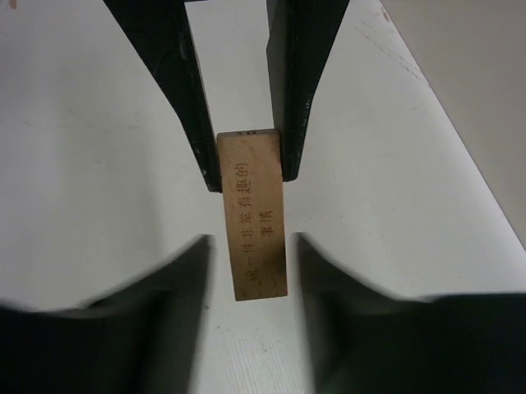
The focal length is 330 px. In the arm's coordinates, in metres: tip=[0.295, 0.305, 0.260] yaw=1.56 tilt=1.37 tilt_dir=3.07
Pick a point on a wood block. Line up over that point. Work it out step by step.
Wood block: at (249, 153)
Going straight down, the gripper lands at: (253, 241)
Gap right in the image ≈ -0.009 m
Gap up in the image ≈ 0.024 m
Image right, in the arm's axes = (cos(yaw), sin(yaw)) = (cos(1.56), sin(1.56)) = (0.011, 1.000)
Image up, in the arm's axes = (-sin(yaw), cos(yaw)) = (-1.000, 0.011)
Move = gap right × image right + gap up × image up = -0.009 × (0.011, 1.000) + 0.024 × (-1.000, 0.011) = (-0.024, -0.009) m
Target = tip + move = (0.295, 0.305) + (-0.024, -0.009) = (0.271, 0.296) m
Length of the move = √((-0.024)² + (-0.009)²) = 0.026 m
Already lined up (within 0.02 m)? 0.026 ≥ 0.02, so no
